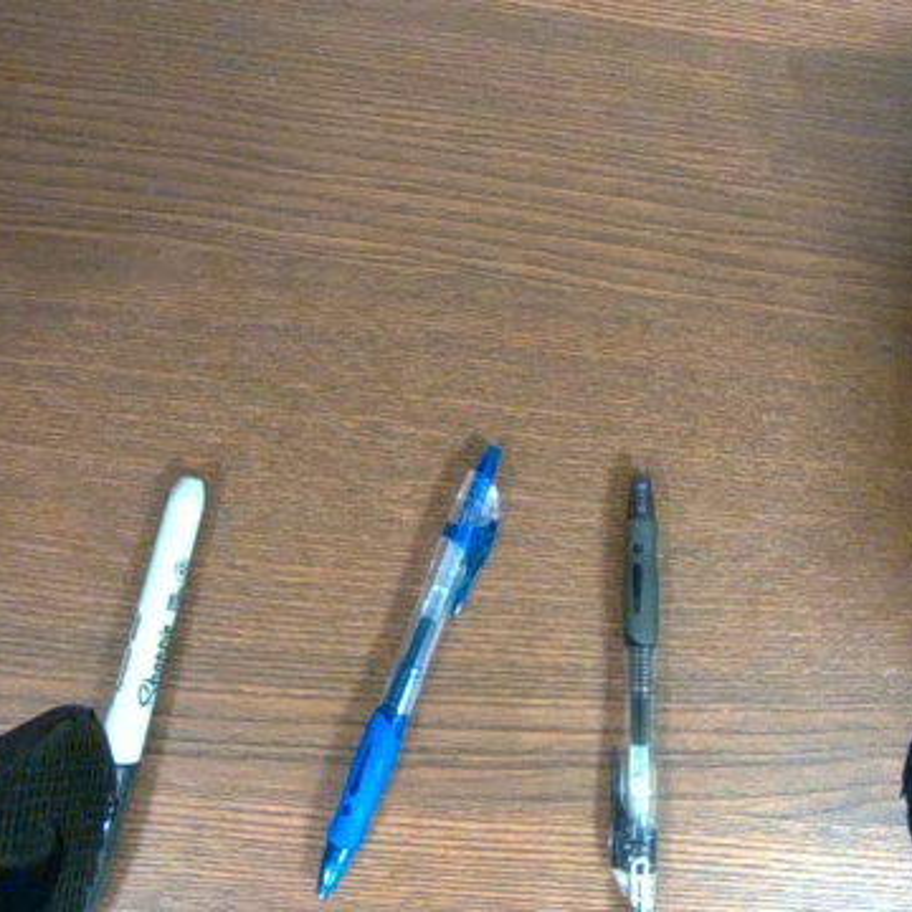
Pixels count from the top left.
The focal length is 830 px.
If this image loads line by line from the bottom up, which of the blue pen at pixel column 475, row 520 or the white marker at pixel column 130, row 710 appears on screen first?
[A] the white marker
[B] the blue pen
A
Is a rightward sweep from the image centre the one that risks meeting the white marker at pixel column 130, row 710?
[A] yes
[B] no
B
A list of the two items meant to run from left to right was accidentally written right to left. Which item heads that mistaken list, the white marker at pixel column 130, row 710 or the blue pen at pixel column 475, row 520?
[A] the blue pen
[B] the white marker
A
